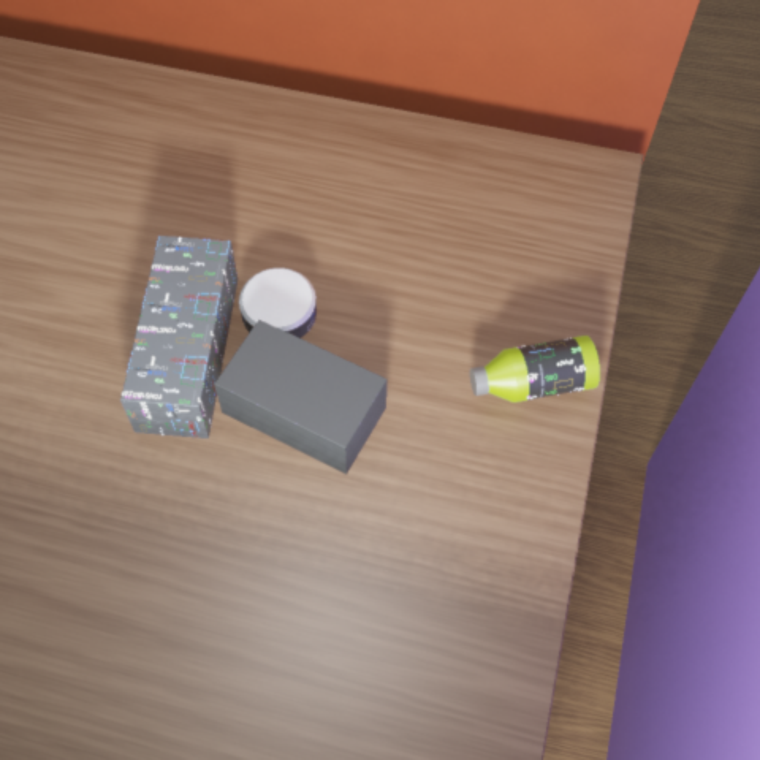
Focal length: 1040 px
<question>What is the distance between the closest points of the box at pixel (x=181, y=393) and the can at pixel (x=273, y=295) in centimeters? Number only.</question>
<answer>1.2</answer>
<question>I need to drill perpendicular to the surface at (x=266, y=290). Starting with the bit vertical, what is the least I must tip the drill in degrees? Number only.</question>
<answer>0</answer>
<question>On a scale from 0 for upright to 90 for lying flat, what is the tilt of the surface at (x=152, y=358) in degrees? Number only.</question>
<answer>90</answer>
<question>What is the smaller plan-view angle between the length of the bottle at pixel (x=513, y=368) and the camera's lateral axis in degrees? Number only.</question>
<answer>12</answer>
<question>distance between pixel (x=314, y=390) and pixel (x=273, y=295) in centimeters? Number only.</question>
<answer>14.9</answer>
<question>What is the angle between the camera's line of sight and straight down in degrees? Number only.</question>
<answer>29</answer>
